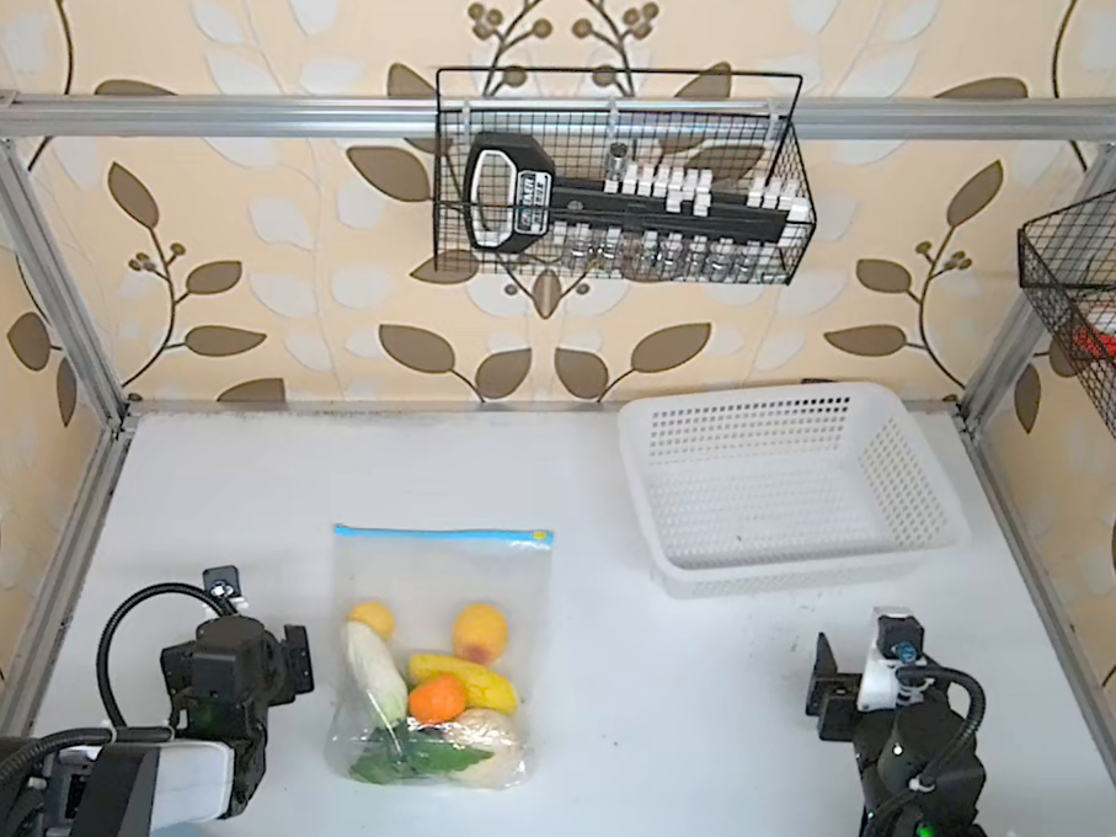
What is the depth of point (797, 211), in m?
0.843
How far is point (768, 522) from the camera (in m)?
1.106
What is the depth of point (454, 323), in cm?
115.6
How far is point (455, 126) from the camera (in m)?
0.924
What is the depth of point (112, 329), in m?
1.178
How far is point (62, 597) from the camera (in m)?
1.077
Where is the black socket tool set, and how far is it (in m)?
(517, 198), 0.856 m
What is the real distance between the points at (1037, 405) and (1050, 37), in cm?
45.4
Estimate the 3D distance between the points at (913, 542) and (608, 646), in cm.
37.8
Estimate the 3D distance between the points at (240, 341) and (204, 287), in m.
0.091
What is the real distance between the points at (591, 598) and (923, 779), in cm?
45.7
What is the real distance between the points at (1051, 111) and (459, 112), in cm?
60.7
